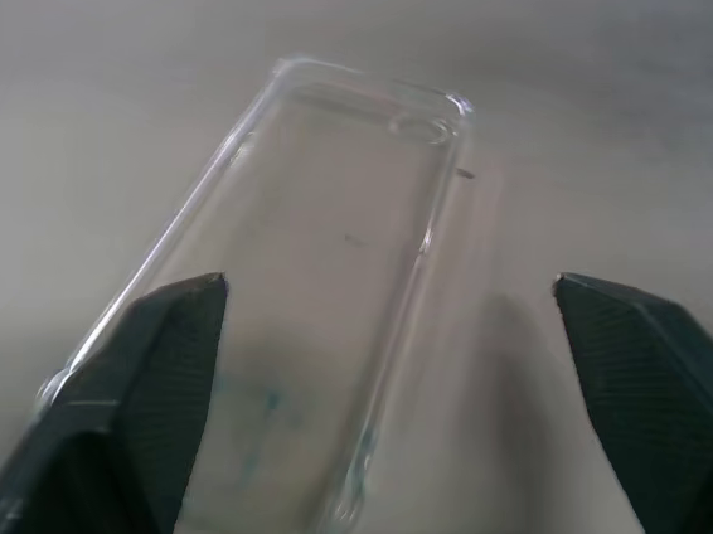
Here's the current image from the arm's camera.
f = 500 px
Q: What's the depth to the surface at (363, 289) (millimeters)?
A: Approx. 117 mm
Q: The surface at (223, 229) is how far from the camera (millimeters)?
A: Approx. 121 mm
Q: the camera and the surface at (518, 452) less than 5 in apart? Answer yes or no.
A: Yes
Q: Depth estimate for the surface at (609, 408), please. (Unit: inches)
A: Approx. 3.2 in
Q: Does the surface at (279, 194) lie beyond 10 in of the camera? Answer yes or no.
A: No
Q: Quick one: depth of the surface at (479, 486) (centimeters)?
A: Approx. 9.4 cm
